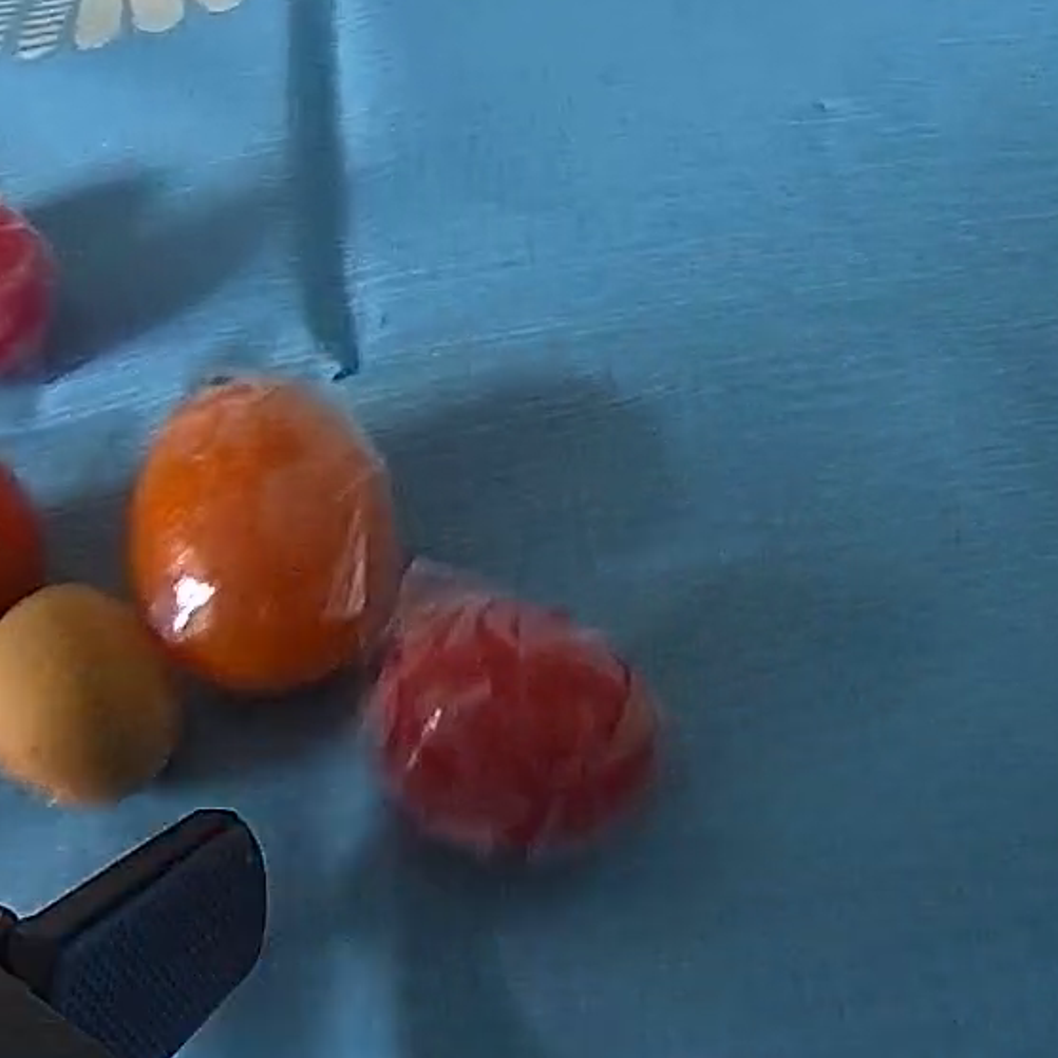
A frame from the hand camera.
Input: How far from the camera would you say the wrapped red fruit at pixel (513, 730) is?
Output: Somewhere near 14.5 cm.
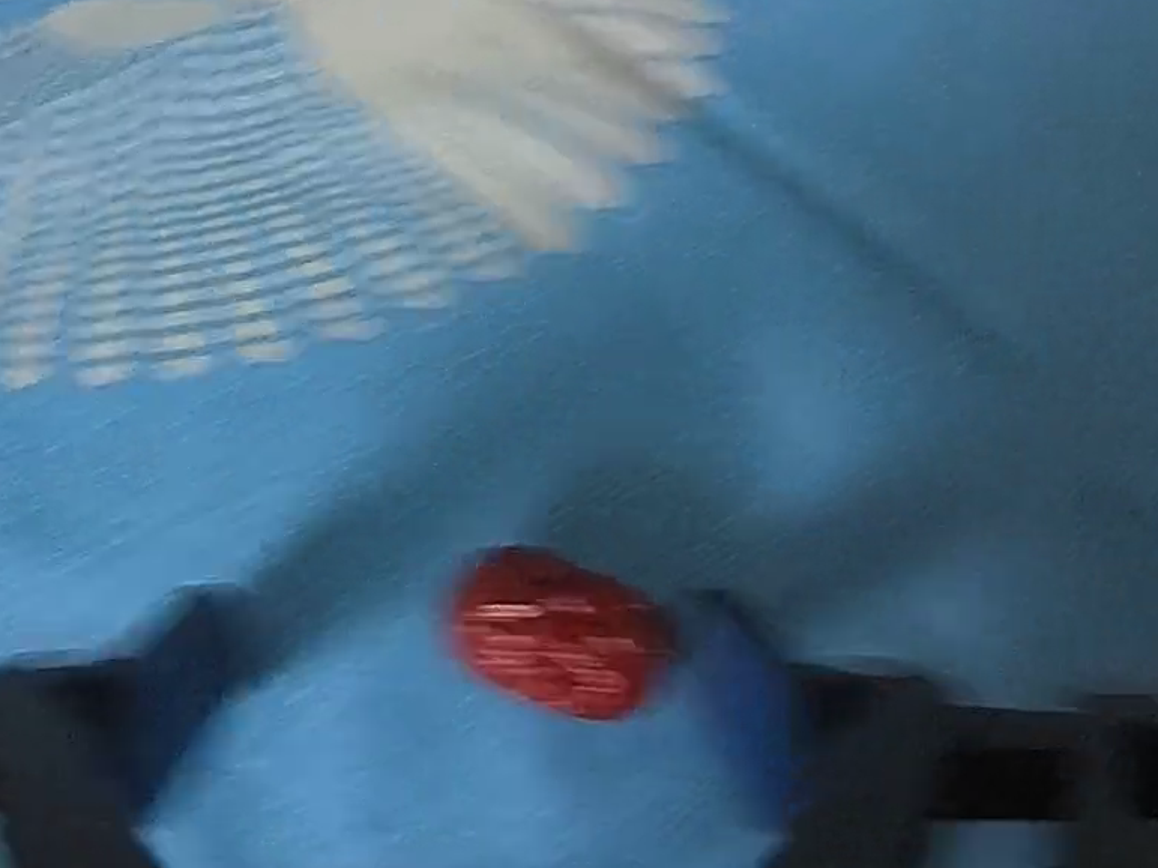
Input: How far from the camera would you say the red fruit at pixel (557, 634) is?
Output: Somewhere near 14.5 cm.
